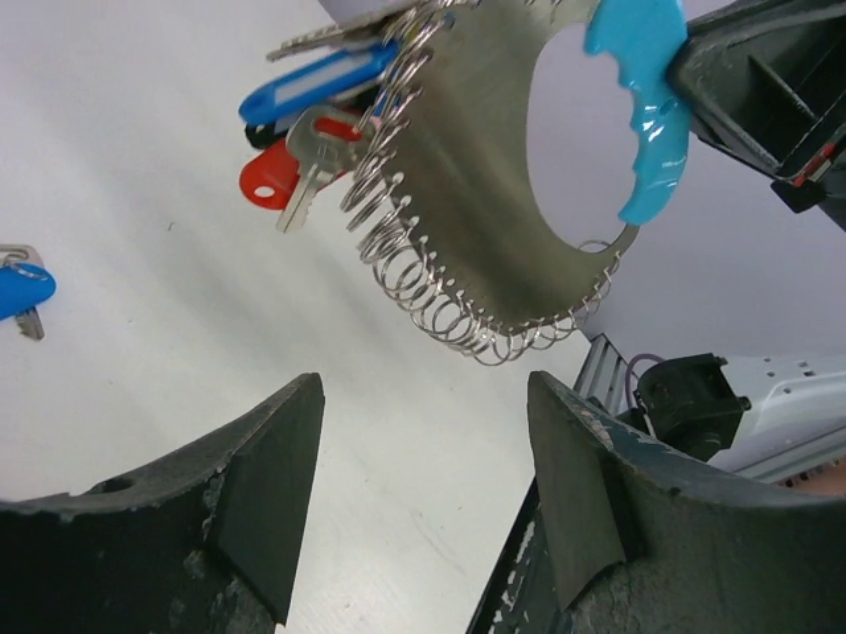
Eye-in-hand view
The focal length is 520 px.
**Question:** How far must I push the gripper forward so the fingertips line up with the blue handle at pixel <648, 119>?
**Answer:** 10.2 cm

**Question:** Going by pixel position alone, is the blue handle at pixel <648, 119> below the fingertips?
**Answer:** no

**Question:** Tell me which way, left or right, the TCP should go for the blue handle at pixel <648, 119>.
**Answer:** right

